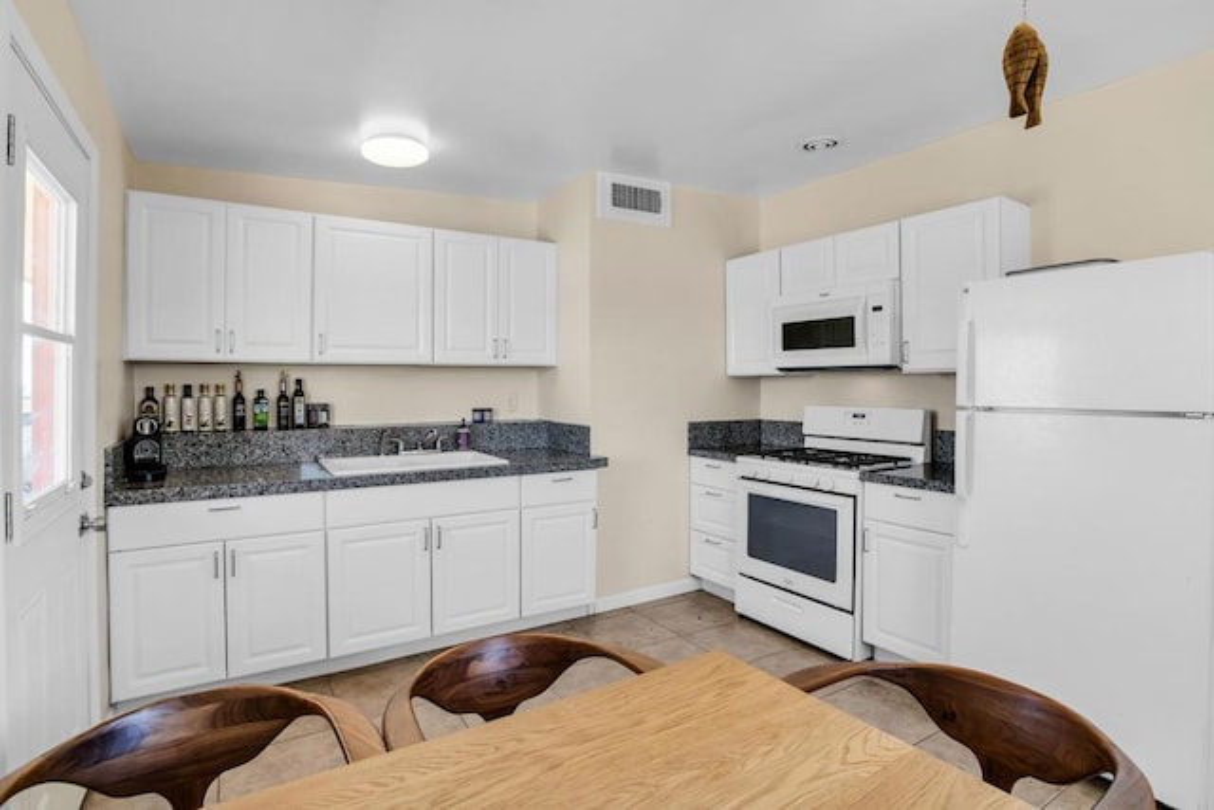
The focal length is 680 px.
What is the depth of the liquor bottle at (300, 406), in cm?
355.7
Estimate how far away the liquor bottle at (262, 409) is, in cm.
346.3
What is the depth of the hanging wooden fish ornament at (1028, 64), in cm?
144.9
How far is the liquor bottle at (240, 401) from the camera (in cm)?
342.2
